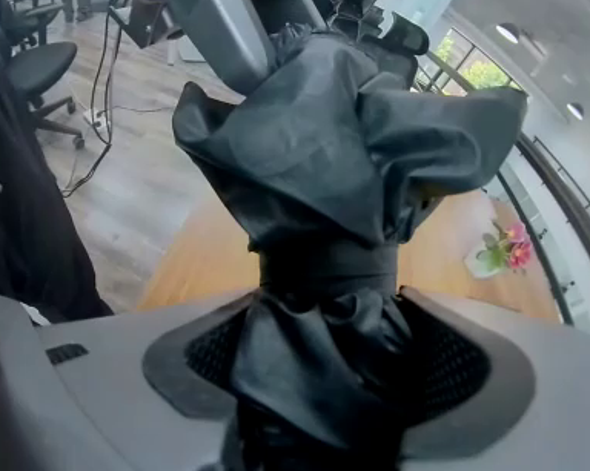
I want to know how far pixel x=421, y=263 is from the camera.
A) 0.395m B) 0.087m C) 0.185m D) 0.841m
A
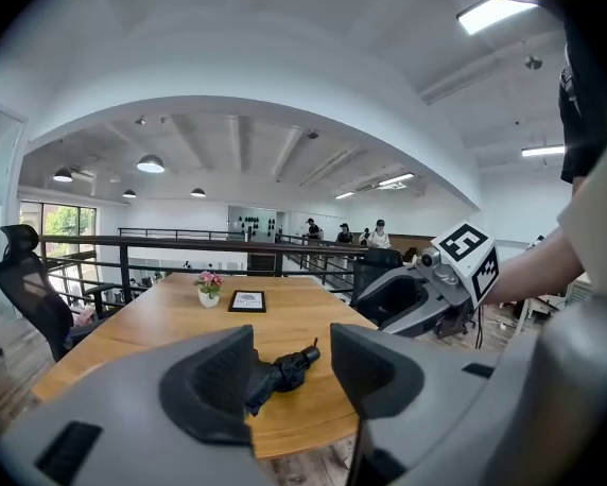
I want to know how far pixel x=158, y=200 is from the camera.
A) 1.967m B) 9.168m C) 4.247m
C
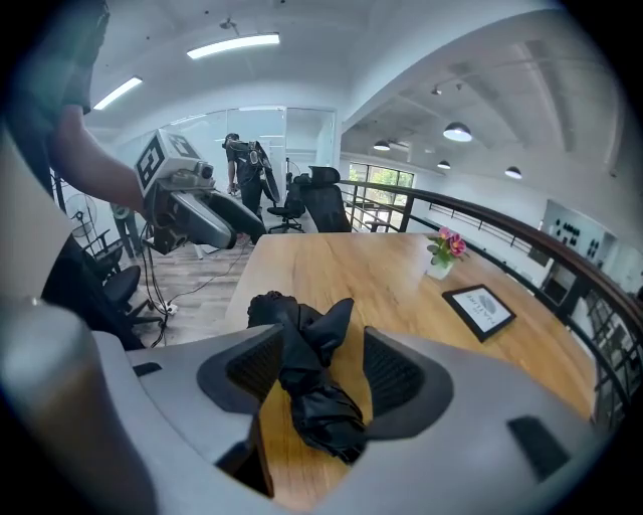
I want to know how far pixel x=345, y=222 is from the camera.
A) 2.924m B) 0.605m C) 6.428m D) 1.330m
D
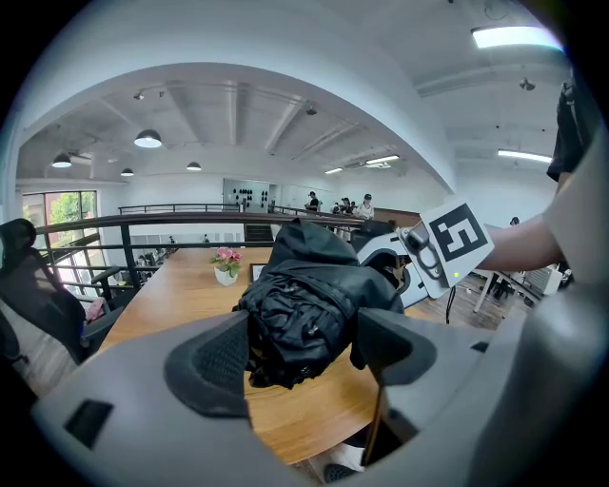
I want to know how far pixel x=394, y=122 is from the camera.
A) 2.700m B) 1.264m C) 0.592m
B
